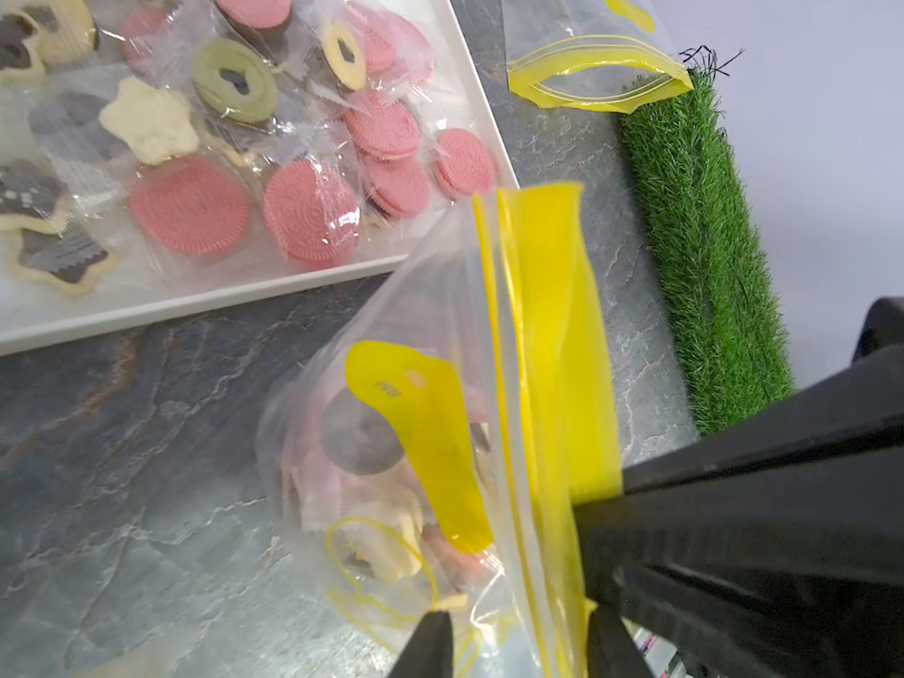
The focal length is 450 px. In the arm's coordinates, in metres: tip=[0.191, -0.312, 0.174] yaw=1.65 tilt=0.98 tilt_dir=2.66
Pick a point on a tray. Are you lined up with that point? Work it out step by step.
Tray: at (141, 316)
Where the gripper would land if it went straight down: (305, 581)
Gap right in the picture: about -0.079 m
Gap up in the picture: about 0.100 m
Picture right, in the arm's axes = (cos(yaw), sin(yaw)) = (cos(1.65), sin(1.65)) = (-0.079, 0.997)
Picture up, in the arm's axes = (-sin(yaw), cos(yaw)) = (-0.997, -0.079)
Move = gap right * picture right + gap up * picture up = -0.079 * (-0.079, 0.997) + 0.100 * (-0.997, -0.079) = (-0.093, -0.087) m
Target = tip + move = (0.191, -0.312) + (-0.093, -0.087) = (0.098, -0.399) m
Distance to move = sqrt((-0.093)^2 + (-0.087)^2) = 0.127 m
Lined up (within 0.02 m)? 0.127 >= 0.02, so no
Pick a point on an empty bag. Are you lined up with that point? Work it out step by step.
Empty bag: at (594, 88)
Where the gripper would land if it went straight down: (305, 581)
Gap right in the picture: about 0.176 m
Gap up in the picture: about 0.360 m
Picture right, in the arm's axes = (cos(yaw), sin(yaw)) = (cos(1.65), sin(1.65)) = (-0.079, 0.997)
Picture up, in the arm's axes = (-sin(yaw), cos(yaw)) = (-0.997, -0.079)
Move = gap right * picture right + gap up * picture up = 0.176 * (-0.079, 0.997) + 0.360 * (-0.997, -0.079) = (-0.373, 0.147) m
Target = tip + move = (0.191, -0.312) + (-0.373, 0.147) = (-0.182, -0.165) m
Distance to move = sqrt((-0.373)^2 + 0.147^2) = 0.401 m
Lined up (within 0.02 m)? 0.401 >= 0.02, so no
